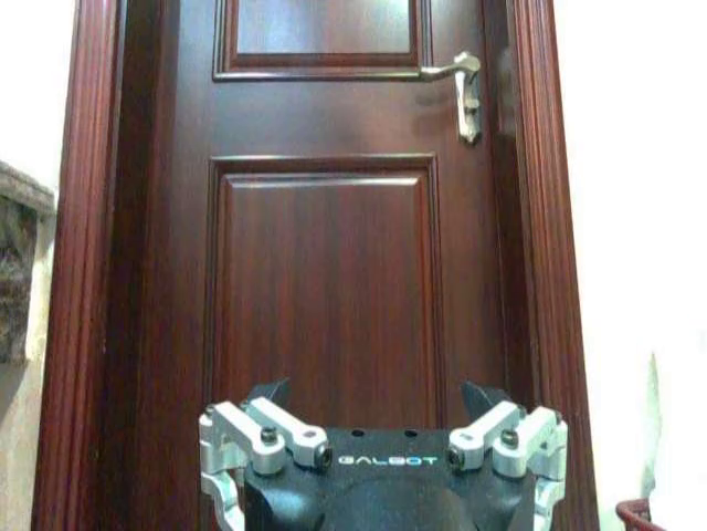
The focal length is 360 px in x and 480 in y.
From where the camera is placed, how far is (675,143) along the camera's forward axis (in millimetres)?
638

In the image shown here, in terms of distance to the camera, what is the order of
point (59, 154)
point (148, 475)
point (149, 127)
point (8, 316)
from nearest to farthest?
point (8, 316) < point (59, 154) < point (148, 475) < point (149, 127)

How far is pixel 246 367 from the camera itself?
2.164 ft

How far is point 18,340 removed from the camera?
0.526 m

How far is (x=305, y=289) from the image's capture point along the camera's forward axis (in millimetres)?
683

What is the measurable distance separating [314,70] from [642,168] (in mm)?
632

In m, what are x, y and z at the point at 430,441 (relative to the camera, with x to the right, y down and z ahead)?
(0.026, 0.047, 0.130)

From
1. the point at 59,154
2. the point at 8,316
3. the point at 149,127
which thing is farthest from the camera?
the point at 149,127

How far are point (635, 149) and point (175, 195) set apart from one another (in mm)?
859

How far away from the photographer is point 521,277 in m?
0.614

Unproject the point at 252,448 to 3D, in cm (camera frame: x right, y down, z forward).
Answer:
(-4.0, 5.1, 13.3)

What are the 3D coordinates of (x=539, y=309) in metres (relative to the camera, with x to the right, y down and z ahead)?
(0.293, 0.049, 0.579)

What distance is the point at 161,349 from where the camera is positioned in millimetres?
654

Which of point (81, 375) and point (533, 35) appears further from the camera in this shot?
point (533, 35)

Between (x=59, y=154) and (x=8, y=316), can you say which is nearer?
(x=8, y=316)

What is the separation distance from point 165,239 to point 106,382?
0.705 ft

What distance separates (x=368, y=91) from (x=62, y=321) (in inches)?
24.24

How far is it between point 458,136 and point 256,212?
42.5cm

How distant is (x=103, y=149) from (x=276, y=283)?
1.079 ft

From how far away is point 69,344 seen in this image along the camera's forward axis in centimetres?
53.8

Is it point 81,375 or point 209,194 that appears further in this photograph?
point 209,194

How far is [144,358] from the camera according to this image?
0.647 metres

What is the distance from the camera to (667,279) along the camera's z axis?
1.976 ft
